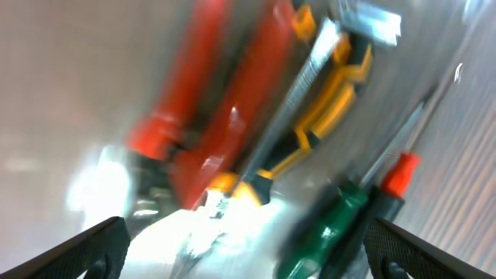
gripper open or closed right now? open
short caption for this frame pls Blurry view of assorted hand tools
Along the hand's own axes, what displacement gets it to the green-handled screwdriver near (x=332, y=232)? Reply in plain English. The gripper-frame move from the fingertips to the green-handled screwdriver near (x=332, y=232) is 4.8 centimetres right, 3.6 centimetres down and 3.3 centimetres forward.
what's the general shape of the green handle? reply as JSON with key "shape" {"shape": "elongated, roughly cylindrical"}
